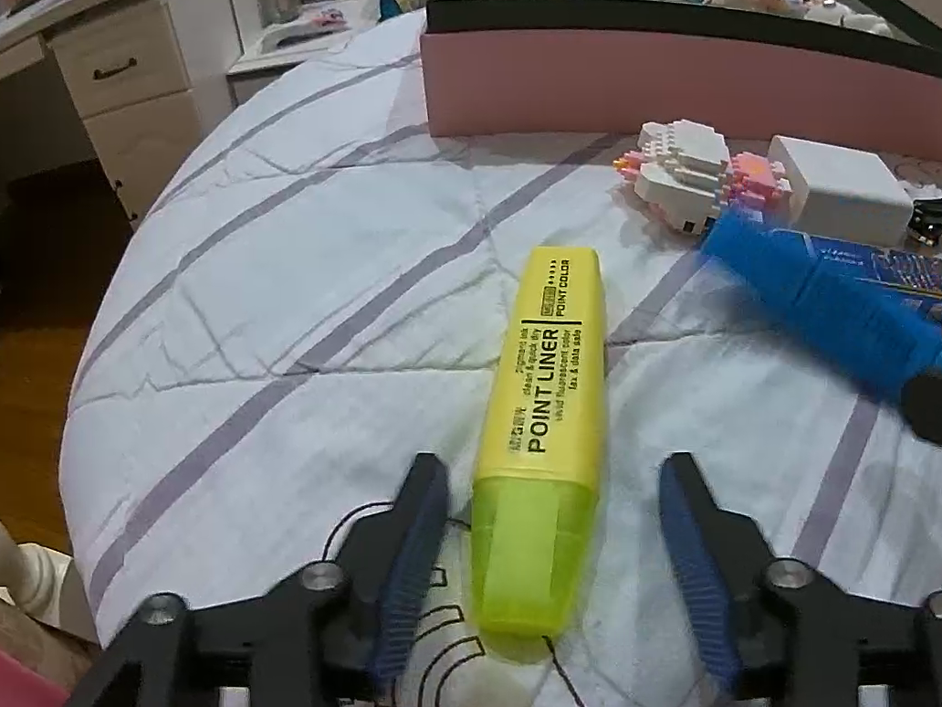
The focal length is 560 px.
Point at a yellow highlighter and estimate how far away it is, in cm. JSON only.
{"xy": [544, 397], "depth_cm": 12.1}
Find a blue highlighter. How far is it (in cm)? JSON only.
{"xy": [825, 296], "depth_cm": 14.0}
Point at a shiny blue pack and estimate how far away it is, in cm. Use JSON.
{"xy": [899, 269], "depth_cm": 14.7}
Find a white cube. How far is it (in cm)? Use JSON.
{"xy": [845, 187], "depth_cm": 17.3}
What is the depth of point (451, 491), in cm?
11.8
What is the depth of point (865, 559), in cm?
10.6
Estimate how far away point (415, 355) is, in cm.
14.2
